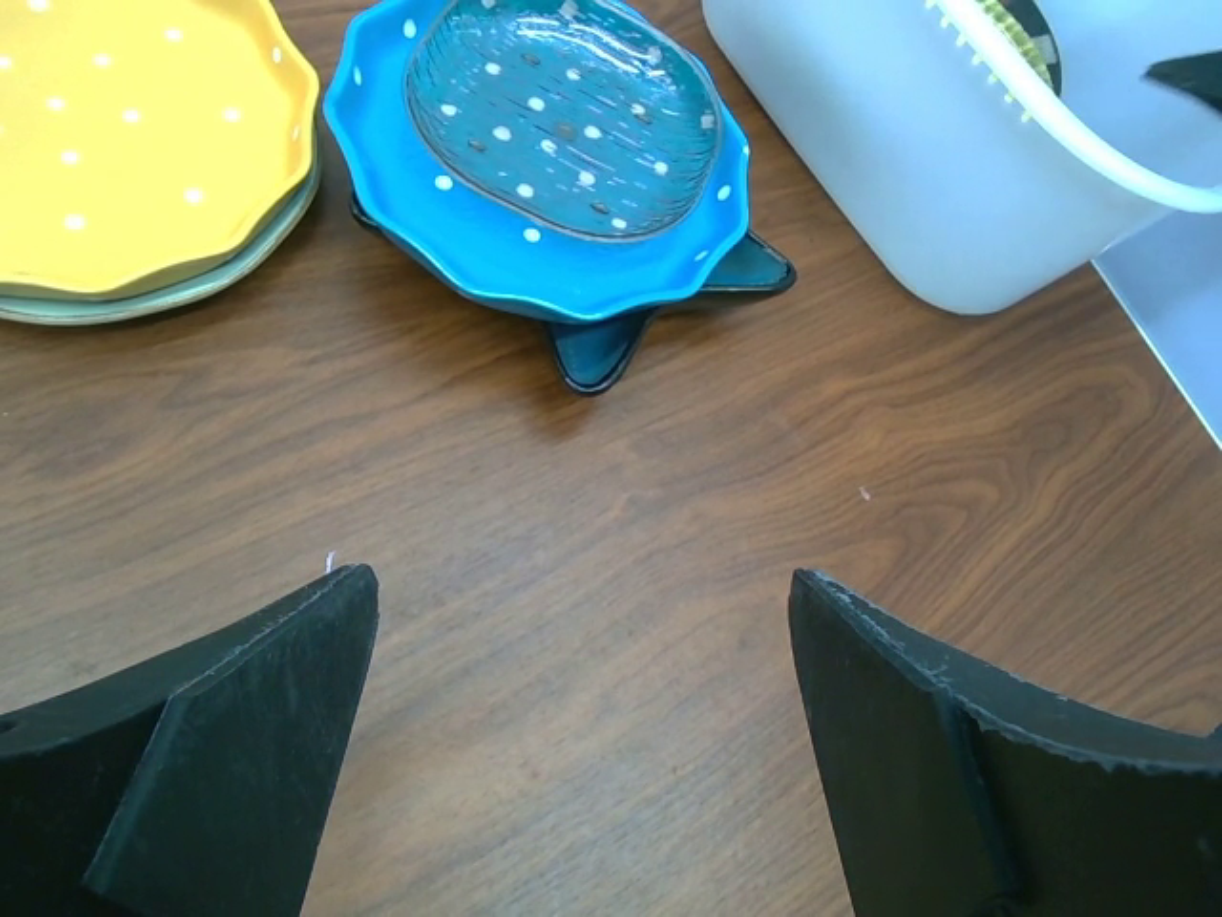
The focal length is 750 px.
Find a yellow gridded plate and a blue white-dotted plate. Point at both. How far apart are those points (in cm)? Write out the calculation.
Yellow gridded plate: pixel (159, 115), depth ≈ 32.8 cm
Blue white-dotted plate: pixel (613, 211), depth ≈ 34.9 cm
Offset across the image ≈ 20.5 cm
Depth offset = 34.9 − 32.8 = 2.1 cm
Total distance = √(offset across the image² + depth offset²) = √(20.5² + 2.1²) = 20.6 cm
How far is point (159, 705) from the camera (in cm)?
8.0
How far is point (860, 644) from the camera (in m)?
0.106
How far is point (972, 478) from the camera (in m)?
0.424
